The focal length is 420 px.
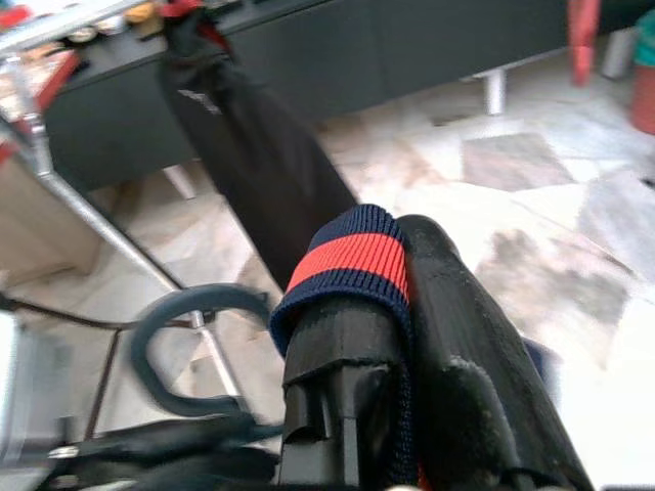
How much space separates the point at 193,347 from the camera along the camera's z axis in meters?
1.108

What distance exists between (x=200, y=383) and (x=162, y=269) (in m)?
0.445

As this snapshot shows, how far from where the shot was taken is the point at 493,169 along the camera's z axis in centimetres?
123.2

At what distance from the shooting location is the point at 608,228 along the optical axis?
3.326 ft

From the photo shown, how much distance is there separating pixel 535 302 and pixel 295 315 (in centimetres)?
100.5

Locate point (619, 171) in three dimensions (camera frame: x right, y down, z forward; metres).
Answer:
(0.767, -0.177, 1.109)

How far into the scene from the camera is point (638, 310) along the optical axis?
2.880 feet

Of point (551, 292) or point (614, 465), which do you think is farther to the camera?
point (551, 292)

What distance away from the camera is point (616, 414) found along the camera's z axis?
0.774 meters

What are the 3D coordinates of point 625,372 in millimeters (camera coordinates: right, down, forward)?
(573, 262, 812)

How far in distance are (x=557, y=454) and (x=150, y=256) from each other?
721 mm

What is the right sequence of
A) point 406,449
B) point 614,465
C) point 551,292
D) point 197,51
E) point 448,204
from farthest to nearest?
point 448,204 → point 551,292 → point 614,465 → point 197,51 → point 406,449

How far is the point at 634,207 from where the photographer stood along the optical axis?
103.2 centimetres

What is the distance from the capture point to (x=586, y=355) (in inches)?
33.41

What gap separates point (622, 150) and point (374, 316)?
53.98 inches

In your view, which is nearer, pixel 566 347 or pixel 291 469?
pixel 291 469

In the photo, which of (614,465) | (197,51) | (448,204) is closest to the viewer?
(197,51)

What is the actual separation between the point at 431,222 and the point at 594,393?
917 mm

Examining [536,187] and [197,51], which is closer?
[197,51]

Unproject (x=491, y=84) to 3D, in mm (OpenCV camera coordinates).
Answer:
(500, -478, 1298)

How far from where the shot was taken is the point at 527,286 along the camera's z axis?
974 mm

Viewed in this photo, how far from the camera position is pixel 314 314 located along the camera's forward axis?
2.48 inches

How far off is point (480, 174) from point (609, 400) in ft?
2.204
